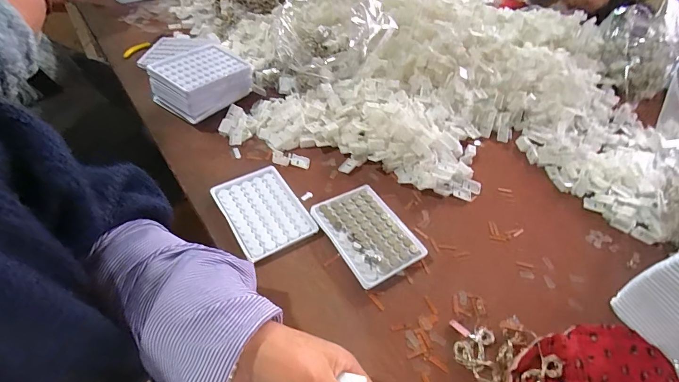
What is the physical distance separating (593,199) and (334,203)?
0.413 meters

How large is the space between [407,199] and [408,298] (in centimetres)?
15.5

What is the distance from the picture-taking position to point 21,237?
0.231m

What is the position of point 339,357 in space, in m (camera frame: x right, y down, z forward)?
(0.000, 0.130, 0.269)

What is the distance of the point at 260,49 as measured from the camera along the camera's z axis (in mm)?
742

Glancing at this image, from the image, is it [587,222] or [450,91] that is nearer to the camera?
[587,222]

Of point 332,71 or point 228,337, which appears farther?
point 332,71

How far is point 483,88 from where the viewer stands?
666 millimetres

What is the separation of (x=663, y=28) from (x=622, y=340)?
31.88 inches

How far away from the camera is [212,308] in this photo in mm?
251

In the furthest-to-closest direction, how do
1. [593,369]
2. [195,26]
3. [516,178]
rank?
1. [195,26]
2. [516,178]
3. [593,369]

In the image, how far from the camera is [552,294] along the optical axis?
424mm

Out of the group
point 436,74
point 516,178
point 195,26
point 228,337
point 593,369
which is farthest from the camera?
point 195,26

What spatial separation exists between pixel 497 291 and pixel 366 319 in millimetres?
168

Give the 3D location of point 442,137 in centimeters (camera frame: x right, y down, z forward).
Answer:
(16.3, -8.5, 54.5)

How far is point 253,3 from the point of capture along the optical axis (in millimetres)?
813

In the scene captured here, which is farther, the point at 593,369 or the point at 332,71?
the point at 332,71

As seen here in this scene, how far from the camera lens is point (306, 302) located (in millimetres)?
384

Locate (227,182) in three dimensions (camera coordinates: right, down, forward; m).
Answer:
(-0.154, -0.012, 0.475)

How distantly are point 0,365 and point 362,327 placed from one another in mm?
283

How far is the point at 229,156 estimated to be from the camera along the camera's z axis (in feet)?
1.738

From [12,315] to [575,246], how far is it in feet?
1.927

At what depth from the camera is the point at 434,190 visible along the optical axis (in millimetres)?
512
